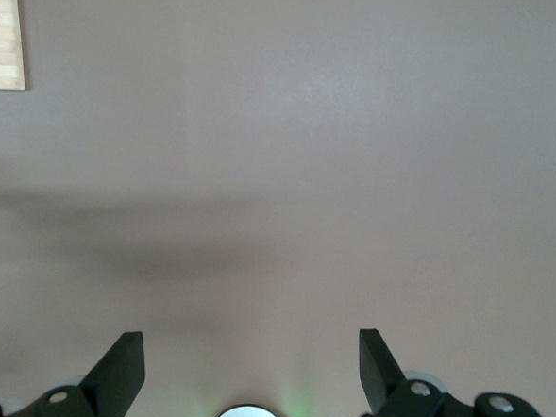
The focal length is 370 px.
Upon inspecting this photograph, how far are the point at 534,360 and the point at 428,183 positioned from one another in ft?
1.349

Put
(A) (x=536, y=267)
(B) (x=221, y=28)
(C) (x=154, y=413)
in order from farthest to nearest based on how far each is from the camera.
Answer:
(C) (x=154, y=413) > (A) (x=536, y=267) > (B) (x=221, y=28)

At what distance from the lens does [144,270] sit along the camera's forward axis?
65.2 centimetres

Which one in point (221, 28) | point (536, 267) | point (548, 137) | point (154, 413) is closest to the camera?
point (221, 28)

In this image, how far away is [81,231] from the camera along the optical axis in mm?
637

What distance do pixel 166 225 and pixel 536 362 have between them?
0.739 meters

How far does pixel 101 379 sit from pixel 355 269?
0.578m

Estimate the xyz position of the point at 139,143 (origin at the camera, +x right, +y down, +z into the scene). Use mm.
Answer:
(-233, -109, 609)

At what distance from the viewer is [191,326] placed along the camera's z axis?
2.213 feet

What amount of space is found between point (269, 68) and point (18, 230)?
1.703ft

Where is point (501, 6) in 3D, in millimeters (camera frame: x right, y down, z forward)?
(356, -323, 573)

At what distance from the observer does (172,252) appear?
25.45 inches

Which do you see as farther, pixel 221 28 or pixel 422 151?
pixel 422 151

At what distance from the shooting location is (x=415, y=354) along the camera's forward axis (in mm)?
691

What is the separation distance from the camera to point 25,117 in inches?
23.52

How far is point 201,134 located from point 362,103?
271mm

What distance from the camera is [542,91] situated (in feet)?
1.967

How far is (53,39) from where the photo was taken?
57.4 centimetres

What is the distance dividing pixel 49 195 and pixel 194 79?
322 mm

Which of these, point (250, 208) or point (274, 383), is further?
point (274, 383)

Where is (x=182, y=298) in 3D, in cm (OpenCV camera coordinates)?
(-17.3, 16.3, 66.3)

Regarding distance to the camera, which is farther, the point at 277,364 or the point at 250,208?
the point at 277,364

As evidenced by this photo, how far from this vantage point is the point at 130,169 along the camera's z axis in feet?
2.023
